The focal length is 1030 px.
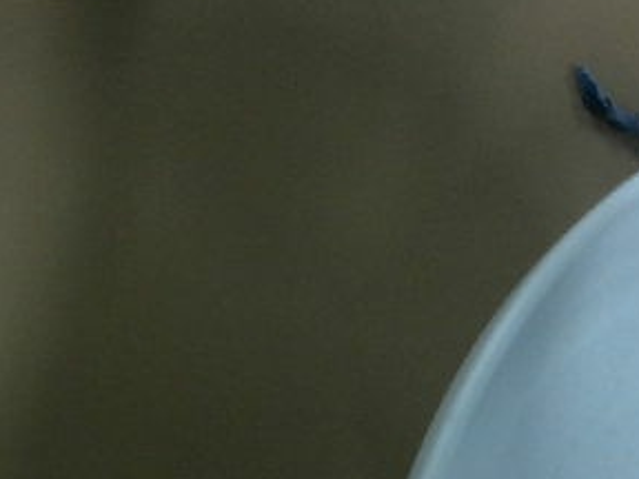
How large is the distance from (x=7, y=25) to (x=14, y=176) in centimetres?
2.9

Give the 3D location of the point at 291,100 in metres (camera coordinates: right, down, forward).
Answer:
(-0.006, -0.030, 0.227)

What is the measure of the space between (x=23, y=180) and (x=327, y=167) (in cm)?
6.6

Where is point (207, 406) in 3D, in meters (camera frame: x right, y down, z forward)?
(-0.024, 0.036, 0.221)

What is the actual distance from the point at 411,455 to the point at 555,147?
0.08 m

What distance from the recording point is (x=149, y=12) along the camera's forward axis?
21.4 cm

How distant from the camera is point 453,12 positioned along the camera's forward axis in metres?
0.24

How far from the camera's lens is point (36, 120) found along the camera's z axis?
205 millimetres

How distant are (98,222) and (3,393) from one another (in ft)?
0.13

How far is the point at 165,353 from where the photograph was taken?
0.711ft

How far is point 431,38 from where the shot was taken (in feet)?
0.79

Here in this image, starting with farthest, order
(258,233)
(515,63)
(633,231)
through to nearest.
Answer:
(515,63) > (258,233) > (633,231)

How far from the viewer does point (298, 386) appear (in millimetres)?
229

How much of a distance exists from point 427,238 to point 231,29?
65 mm

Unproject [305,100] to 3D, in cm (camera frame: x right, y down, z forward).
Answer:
(-0.3, -3.0, 22.9)

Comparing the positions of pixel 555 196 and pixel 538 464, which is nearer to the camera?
pixel 538 464

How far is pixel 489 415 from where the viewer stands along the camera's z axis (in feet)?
0.64

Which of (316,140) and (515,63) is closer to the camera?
(316,140)

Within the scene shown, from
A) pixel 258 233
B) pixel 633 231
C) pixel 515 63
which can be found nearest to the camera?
pixel 633 231

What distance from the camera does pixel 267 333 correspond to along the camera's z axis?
0.23 metres

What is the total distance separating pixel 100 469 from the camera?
0.21 meters

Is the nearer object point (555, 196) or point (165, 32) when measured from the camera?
point (165, 32)
